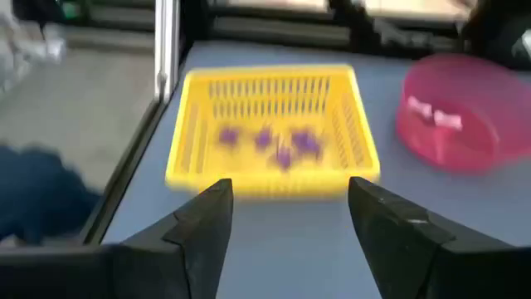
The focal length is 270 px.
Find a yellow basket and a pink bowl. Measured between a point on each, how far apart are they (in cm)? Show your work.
Yellow basket: at (192, 124), depth ≈ 24.2 cm
Pink bowl: at (489, 132), depth ≈ 26.8 cm
Offset in the image plane ≈ 29.1 cm
Depth offset = 26.8 - 24.2 = 2.6 cm
Distance = √(offset in the image plane² + depth offset²) = √(29.1² + 2.6²) = 29.2 cm
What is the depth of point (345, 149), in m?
0.246
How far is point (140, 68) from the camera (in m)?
1.386
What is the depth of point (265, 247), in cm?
21.8
